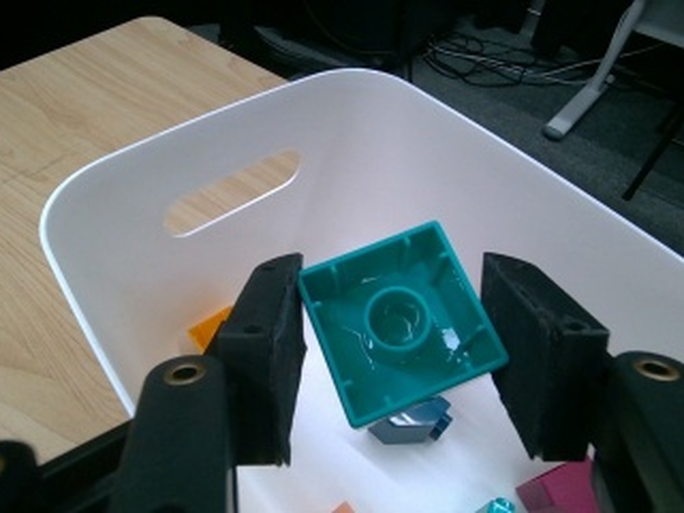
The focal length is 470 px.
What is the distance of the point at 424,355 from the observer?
0.094 meters

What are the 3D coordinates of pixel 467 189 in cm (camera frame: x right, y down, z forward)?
(6.3, -3.4, 23.2)

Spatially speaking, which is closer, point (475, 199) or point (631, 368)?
point (631, 368)

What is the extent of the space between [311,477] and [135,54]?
1.533 ft

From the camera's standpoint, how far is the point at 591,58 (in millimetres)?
1750

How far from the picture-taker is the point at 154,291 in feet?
0.795

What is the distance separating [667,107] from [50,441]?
2049 mm

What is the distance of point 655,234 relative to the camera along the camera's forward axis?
1.255 metres

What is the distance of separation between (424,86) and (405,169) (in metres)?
1.505

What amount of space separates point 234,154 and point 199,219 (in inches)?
5.85

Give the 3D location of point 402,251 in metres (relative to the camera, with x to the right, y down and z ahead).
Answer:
(0.013, -0.001, 0.098)

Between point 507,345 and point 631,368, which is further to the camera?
point 507,345

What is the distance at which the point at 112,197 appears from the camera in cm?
19.4

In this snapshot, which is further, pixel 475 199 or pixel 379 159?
pixel 379 159

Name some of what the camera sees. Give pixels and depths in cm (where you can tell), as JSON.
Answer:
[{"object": "teal block", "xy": [398, 321], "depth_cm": 9.6}, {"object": "orange block", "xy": [210, 323]}]

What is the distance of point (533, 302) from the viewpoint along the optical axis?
0.257 feet

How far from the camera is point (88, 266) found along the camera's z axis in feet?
0.624

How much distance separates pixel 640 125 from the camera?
158.0 cm
